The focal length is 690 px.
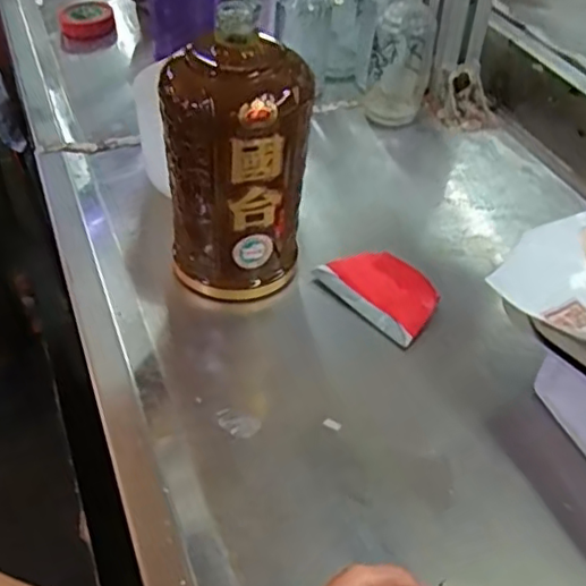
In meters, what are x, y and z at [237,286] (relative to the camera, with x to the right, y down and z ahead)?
(-0.039, -0.004, 0.485)

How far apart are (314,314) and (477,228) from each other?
152mm

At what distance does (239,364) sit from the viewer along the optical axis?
527 mm

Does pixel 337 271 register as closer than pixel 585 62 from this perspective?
Yes

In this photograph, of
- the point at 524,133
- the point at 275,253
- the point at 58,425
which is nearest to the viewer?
the point at 275,253

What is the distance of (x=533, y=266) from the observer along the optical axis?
1.347ft

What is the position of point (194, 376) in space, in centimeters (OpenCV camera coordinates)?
(-7.6, 6.4, 52.5)

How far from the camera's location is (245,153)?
0.412m

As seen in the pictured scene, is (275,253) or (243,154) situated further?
(275,253)

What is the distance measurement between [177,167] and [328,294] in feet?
0.485

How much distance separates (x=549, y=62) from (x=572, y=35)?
0.302 ft

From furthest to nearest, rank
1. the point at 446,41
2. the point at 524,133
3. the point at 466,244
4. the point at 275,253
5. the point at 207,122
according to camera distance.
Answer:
the point at 524,133
the point at 446,41
the point at 466,244
the point at 275,253
the point at 207,122

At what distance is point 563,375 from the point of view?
419mm

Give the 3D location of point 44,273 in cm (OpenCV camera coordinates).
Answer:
(-50.7, -4.0, 139.0)

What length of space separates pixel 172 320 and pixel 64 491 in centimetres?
41.9

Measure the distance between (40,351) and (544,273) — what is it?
721 mm

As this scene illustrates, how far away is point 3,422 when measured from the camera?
88.7cm

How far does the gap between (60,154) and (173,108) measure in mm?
246

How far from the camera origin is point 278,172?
43.2cm

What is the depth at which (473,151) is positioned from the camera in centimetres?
66.5

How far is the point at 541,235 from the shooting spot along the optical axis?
16.63 inches

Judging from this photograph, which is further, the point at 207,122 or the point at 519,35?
the point at 519,35

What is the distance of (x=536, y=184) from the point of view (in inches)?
24.27
